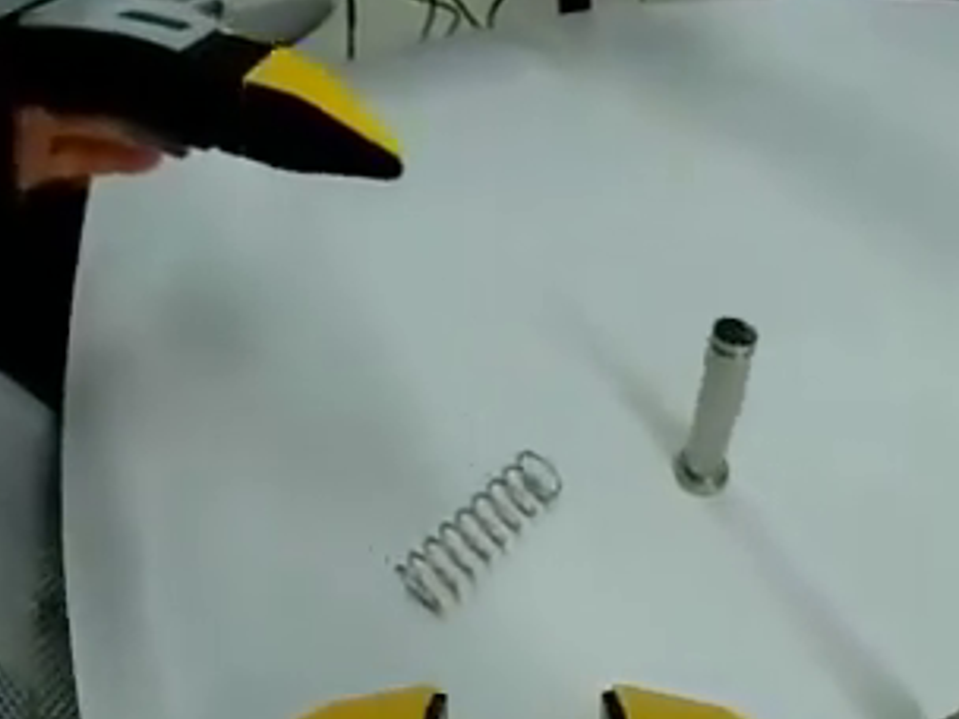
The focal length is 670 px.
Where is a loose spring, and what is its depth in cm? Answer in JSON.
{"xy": [481, 534], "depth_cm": 18.7}
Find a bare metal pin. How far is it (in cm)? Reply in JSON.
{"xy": [717, 408], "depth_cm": 16.5}
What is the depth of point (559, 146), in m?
0.336
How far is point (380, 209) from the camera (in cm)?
30.5
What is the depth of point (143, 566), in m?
0.184
